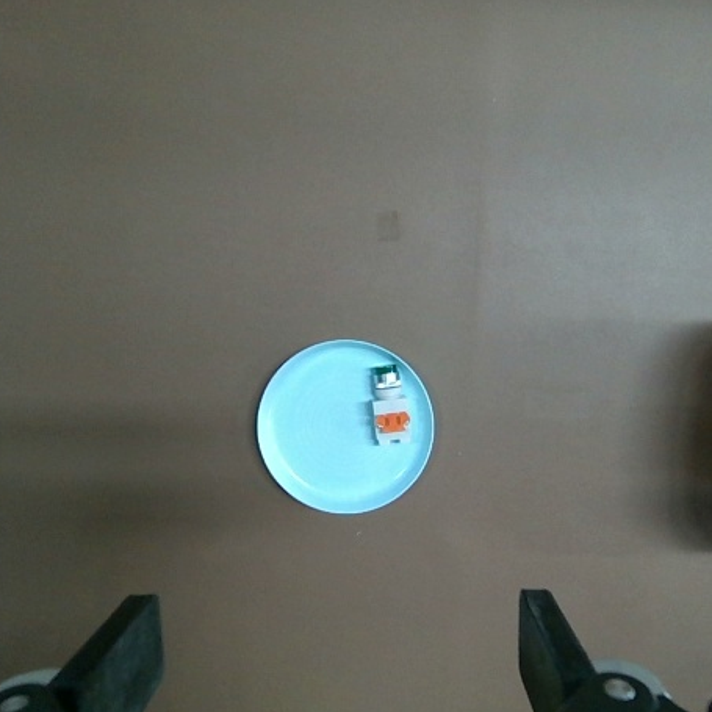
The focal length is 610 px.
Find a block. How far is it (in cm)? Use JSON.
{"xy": [391, 418], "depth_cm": 61.9}
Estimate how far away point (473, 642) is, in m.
0.676
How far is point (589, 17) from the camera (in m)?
0.613
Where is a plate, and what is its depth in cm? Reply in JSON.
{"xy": [323, 448], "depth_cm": 64.7}
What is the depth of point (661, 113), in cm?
62.4
